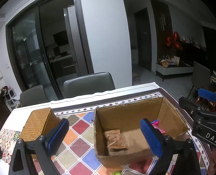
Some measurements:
[INFO] point (30, 70) distance from viewpoint (metres): 1.170
[INFO] measured depth of the tan biscuit packet near (115, 139) (metres): 0.257
[INFO] depth at the cardboard box near (136, 113) (metres): 0.274
[INFO] larger camera distance point (68, 78) or point (129, 92): point (68, 78)
[INFO] point (120, 166) z-depth (metres): 0.204
[INFO] deeper object, point (160, 45) vs point (93, 71): point (160, 45)
[INFO] point (149, 135) distance to camera (metres): 0.077
